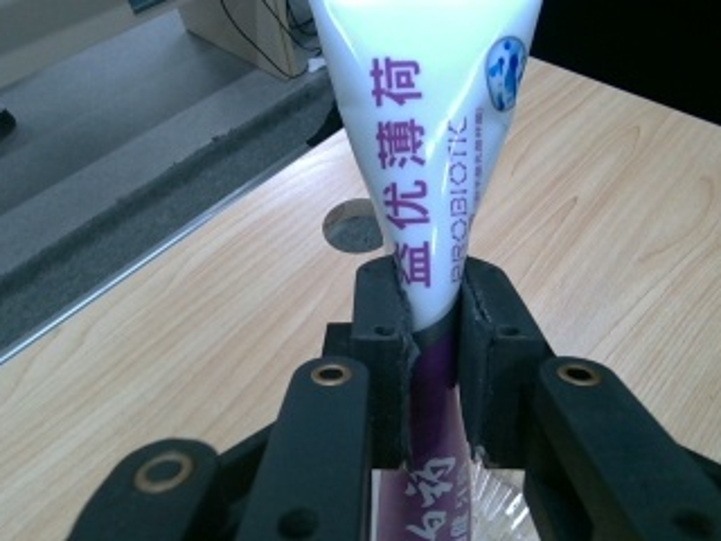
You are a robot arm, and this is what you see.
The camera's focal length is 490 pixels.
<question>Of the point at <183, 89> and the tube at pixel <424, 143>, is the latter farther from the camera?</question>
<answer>Nope</answer>
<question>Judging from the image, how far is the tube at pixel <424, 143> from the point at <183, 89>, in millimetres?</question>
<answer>Approx. 1661 millimetres</answer>
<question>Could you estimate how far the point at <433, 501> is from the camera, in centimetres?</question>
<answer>Approx. 9.5 centimetres</answer>
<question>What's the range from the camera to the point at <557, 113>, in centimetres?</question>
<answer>Approx. 38.3 centimetres</answer>
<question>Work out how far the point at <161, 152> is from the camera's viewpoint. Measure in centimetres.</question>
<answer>Approx. 136.3 centimetres</answer>
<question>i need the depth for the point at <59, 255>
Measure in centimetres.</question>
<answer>Approx. 116.2 centimetres</answer>
